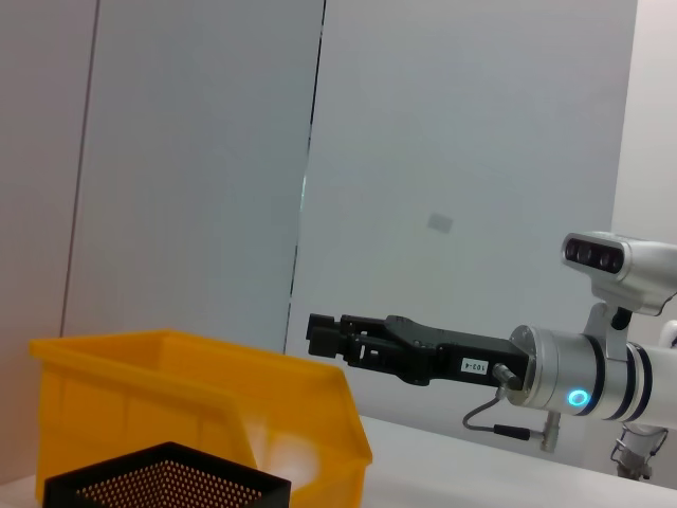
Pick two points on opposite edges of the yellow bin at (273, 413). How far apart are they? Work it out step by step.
Actual size ≈ 23.1 cm
Edge pixels: (39, 413), (360, 423)
Size in the image = √((360 - 39)² + (423 - 413)²) = 321 px
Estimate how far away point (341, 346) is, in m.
0.49
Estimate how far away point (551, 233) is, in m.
0.80
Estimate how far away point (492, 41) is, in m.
0.83
